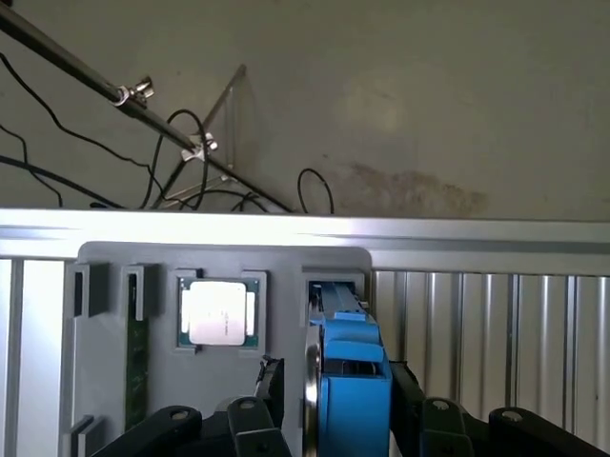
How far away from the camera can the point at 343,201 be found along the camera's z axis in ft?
3.62

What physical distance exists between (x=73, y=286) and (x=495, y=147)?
3.796ft

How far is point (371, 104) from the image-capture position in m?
1.11

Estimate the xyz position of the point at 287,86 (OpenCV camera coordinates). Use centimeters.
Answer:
(-5.0, -43.7, 111.2)

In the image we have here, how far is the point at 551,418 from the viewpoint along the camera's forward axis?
265 mm

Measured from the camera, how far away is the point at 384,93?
1.11 m

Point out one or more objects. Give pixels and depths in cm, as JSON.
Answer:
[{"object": "processor chip", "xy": [216, 312], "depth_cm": 24.8}]

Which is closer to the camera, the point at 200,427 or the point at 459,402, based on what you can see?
the point at 200,427

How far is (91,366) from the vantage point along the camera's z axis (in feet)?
0.86

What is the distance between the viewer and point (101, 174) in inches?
44.57

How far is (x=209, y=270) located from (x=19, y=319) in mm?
150

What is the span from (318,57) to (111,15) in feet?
2.13

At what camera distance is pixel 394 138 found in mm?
1109

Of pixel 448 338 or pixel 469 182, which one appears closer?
pixel 448 338

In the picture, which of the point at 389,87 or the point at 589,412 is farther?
the point at 389,87

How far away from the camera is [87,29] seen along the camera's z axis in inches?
44.74

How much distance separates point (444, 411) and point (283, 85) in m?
1.13

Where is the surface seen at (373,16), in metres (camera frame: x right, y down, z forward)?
(0.207, -0.652, 1.120)
